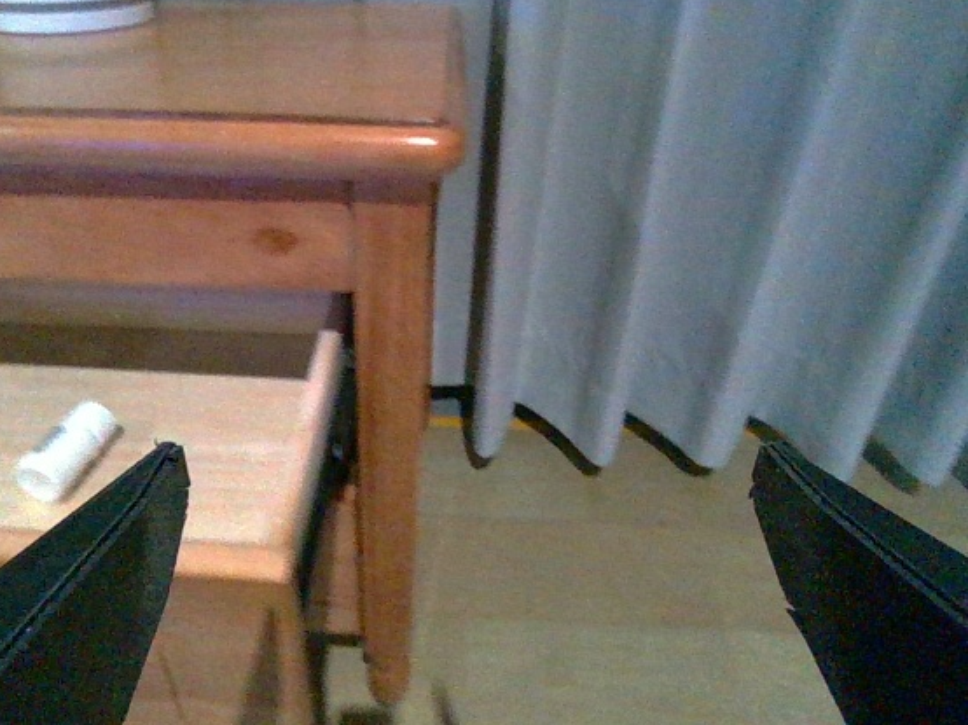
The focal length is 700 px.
Is the small white medicine bottle at <69, 449> still farther away than 12 in along the line the tool tip is pointing?
[1] Yes
[2] No
Answer: 2
What's the horizontal offset of the small white medicine bottle at <69, 449> from the tool tip in this view?
[1] 8 in left
[2] 8 in right
Answer: 1
